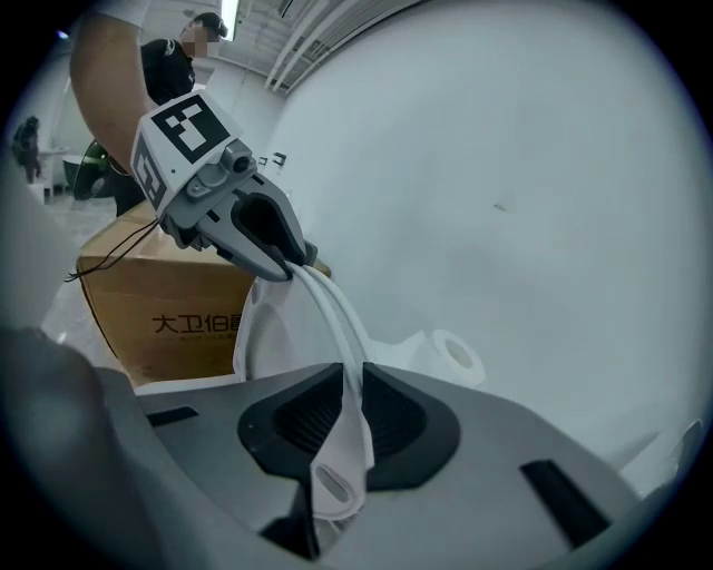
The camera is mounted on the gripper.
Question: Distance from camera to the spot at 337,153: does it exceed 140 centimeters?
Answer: no

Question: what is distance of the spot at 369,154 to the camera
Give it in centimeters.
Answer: 52.7 centimeters

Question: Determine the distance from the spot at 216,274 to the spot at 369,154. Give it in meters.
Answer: 0.642 meters

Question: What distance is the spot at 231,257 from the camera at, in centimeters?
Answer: 13.7 centimeters

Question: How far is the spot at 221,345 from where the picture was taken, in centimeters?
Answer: 51.1 centimeters

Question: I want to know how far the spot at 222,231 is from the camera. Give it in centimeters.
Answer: 12.2 centimeters

